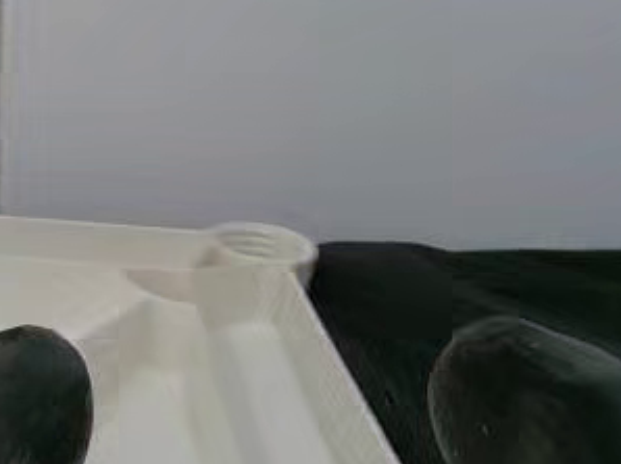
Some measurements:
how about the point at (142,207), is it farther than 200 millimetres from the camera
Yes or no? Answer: yes
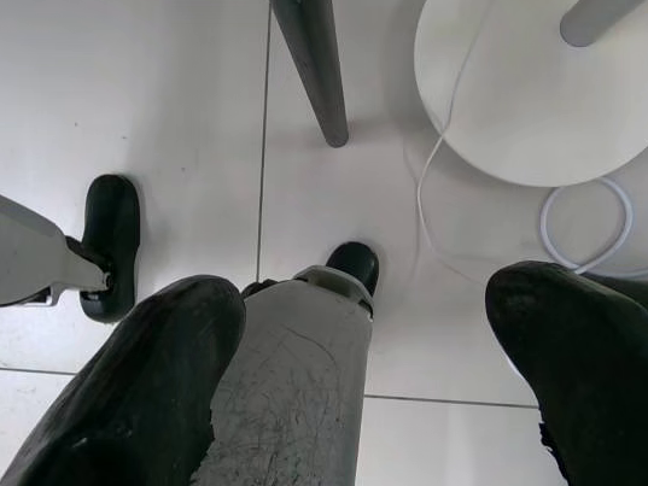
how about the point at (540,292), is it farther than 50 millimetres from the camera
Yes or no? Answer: yes
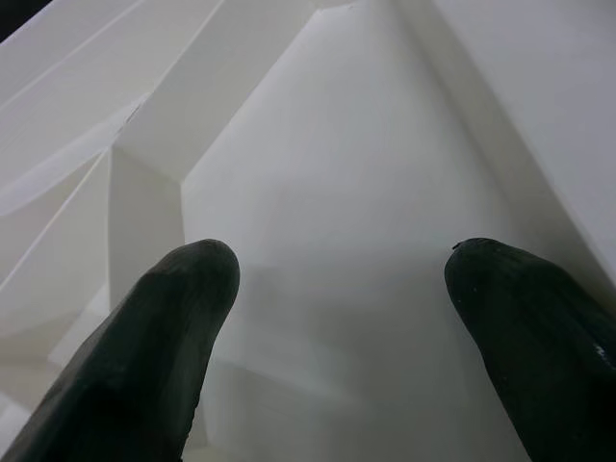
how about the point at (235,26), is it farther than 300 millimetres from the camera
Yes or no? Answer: no
